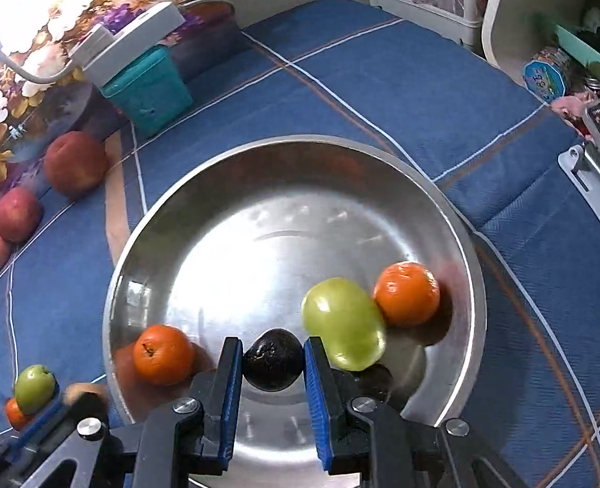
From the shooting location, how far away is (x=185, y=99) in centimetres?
31.1

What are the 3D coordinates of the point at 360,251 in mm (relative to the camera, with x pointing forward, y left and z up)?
(198, -39, -5)

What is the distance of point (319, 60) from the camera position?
1.007 feet

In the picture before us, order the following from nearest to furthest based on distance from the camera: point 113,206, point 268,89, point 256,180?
1. point 256,180
2. point 113,206
3. point 268,89

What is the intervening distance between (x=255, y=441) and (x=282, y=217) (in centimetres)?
15.0

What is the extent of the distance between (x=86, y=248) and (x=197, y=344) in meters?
0.164

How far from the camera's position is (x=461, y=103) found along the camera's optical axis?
0.240 meters

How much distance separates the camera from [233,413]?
0.257 ft

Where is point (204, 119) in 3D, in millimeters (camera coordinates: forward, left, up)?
(298, 97, 131)

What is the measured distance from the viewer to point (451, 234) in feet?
0.516

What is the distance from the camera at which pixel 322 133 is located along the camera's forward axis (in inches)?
9.90

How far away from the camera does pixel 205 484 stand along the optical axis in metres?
0.123

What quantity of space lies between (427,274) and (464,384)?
0.059m

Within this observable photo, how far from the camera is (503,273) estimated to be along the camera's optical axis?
0.556 feet

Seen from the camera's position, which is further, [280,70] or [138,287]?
[280,70]

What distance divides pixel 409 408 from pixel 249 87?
32.5 centimetres

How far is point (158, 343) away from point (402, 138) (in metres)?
0.230

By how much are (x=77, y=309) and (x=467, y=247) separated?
30.3 cm

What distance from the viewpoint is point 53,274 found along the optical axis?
0.254m

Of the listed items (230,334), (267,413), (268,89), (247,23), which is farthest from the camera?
(247,23)

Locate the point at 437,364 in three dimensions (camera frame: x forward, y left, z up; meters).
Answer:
(0.146, -0.074, -0.062)

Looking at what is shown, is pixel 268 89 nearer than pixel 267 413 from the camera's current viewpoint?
No

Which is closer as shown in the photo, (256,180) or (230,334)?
(230,334)
